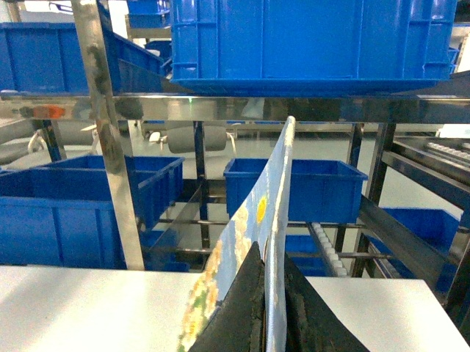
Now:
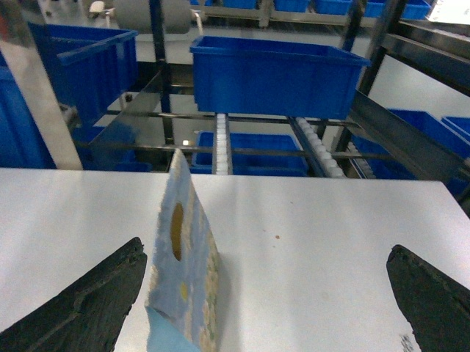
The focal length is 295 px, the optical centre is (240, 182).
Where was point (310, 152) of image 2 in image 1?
[322, 254]
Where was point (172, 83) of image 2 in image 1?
[209, 194]
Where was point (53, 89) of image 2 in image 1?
[135, 219]
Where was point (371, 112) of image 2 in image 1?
[378, 216]
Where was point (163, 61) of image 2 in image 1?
[203, 177]
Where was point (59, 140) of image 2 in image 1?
[132, 251]
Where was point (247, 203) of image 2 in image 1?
hidden
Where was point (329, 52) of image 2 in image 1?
[338, 167]
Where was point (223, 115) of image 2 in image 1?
hidden
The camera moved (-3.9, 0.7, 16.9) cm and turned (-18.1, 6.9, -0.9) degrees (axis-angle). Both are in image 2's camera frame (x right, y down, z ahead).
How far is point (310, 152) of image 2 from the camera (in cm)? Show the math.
Match in image 1: (322, 254)
Lens distortion: small
With the camera's turn undone = (322, 254) rotated by (18.1, -6.9, 0.9) degrees = (283, 160)
Disparity in x = 283 − 310 = -27 px
Pixels from centre = 283 − 240 = 43 px
Depth = (focal length × move right − pixels from centre × move ahead) / disparity = (295 × (-3.9) − 43 × 16.9) / (-27) = (-1150.5 − 726.7) / (-27) = -1877.2 / (-27) = 69.5 cm
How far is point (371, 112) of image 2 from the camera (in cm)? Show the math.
Match in image 1: (378, 216)
Lens distortion: small
With the camera's turn undone = (378, 216) rotated by (18.1, -6.9, 0.9) degrees = (338, 124)
Disparity in x = 338 − 371 = -33 px
Pixels from centre = 338 − 240 = 98 px
Depth = (focal length × move right − pixels from centre × move ahead) / disparity = (295 × (-3.9) − 98 × 16.9) / (-33) = (-1150.5 − 1656.2) / (-33) = -2806.7 / (-33) = 85.1 cm
